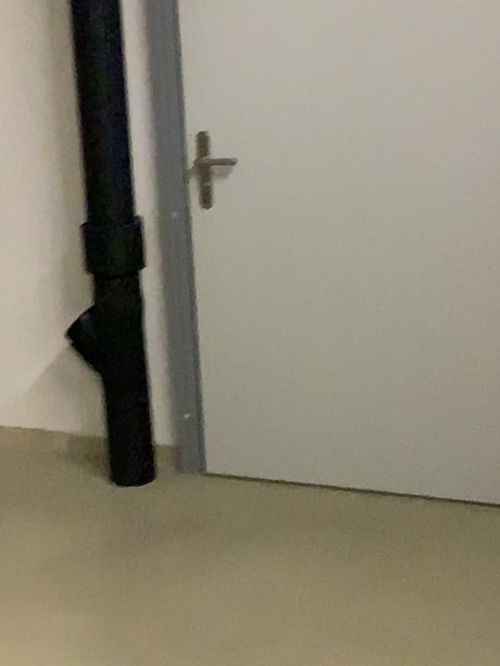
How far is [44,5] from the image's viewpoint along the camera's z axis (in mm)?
3842

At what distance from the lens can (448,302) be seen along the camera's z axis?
3.51 metres

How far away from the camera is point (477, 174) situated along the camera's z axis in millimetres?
3382

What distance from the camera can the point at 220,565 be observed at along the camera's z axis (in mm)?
3339

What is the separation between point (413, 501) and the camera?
3.67 metres

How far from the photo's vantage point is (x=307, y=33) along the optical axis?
3.45 meters

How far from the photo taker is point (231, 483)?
3.88 meters

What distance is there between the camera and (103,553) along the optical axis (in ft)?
11.3

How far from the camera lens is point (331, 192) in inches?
140
